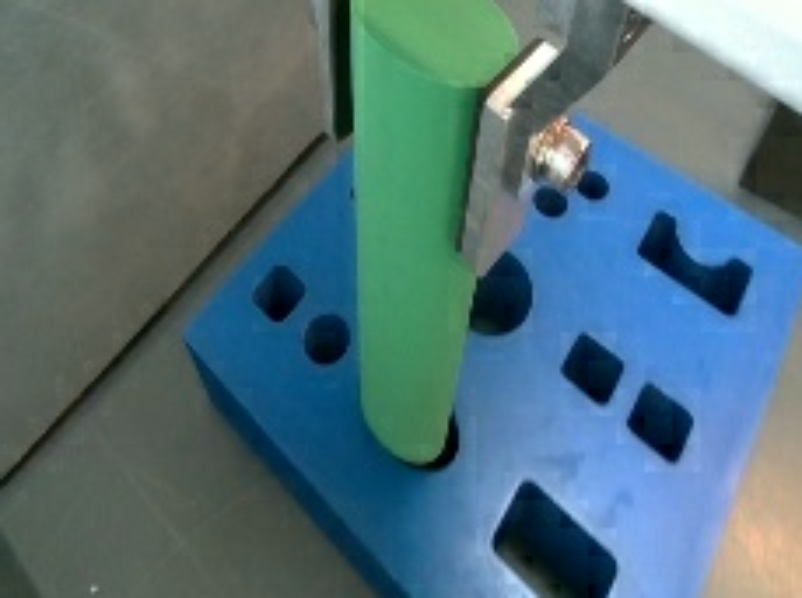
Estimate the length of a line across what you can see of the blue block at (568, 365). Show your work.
Actual size ≈ 24.0 cm
Opposite edges: (367, 575), (726, 202)
Size in pixels = √((726 − 367)² + (575 − 202)²) = 518 px
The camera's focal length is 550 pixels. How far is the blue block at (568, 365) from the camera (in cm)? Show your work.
Distance = focal length × actual size ÷ size in pixels = 550 × 24.0 ÷ 518 = 25.5 cm
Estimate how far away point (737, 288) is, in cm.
28.5
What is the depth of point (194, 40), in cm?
34.3
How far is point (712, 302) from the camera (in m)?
0.30
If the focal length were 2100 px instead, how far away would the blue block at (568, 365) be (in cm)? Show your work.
Distance = focal length × actual size ÷ size in pixels = 2100 × 24.0 ÷ 518 = 97.3 cm
